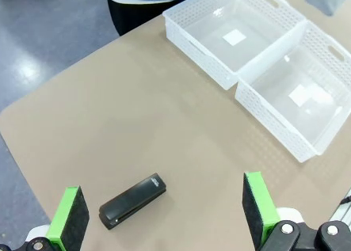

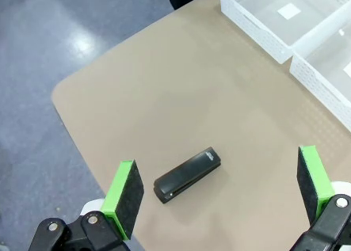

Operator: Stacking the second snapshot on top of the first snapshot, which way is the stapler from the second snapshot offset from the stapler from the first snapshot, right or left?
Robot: right
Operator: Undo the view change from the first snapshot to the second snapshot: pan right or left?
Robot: right
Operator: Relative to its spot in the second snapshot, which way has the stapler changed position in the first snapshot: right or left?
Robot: left
